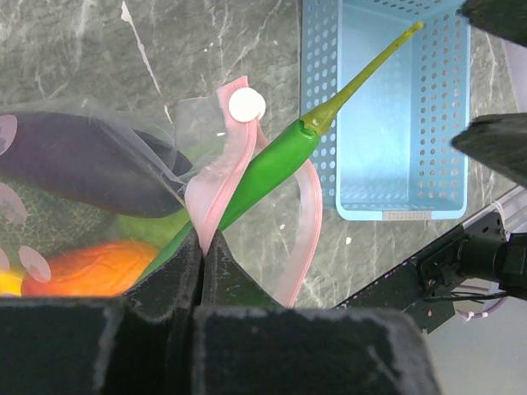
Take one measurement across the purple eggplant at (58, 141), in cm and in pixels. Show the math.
True span ≈ 4.3 cm
Endpoints: (44, 189), (67, 114)
Span in pixels = √((67 - 44)² + (189 - 114)²) = 78 px
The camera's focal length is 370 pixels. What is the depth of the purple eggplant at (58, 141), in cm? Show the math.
Depth = focal length × true span / span in pixels = 370 × 4.3 / 78 = 20.4 cm
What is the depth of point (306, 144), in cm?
14.9
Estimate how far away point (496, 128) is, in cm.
9.4
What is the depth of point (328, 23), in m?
0.406
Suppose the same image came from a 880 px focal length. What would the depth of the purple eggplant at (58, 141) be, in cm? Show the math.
Depth = focal length × true span / span in pixels = 880 × 4.3 / 78 = 48.5 cm
